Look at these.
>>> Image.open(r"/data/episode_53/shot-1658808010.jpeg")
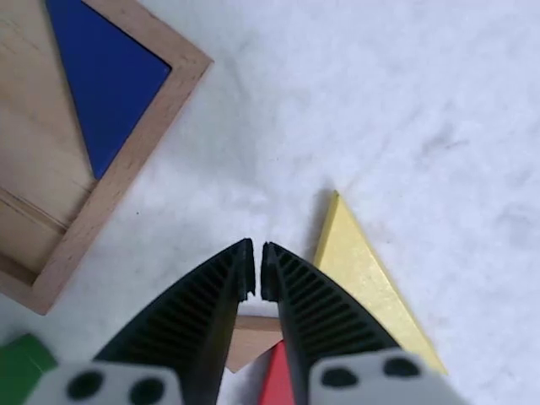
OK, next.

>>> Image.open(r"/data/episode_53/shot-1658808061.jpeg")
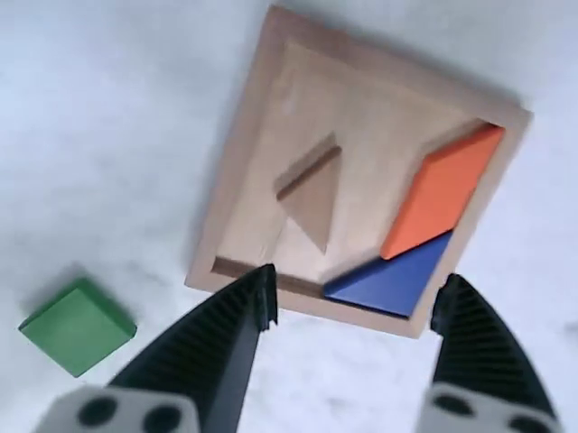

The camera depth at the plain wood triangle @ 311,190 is 17.9 centimeters.
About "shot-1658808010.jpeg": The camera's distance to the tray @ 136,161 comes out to 13.2 centimeters.
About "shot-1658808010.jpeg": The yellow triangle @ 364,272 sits 14.6 centimeters from the camera.
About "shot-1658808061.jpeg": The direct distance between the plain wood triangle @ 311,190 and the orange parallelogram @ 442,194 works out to 6.0 centimeters.
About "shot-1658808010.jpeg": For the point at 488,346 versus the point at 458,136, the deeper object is the point at 488,346.
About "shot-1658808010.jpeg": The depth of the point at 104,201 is 13.7 centimeters.
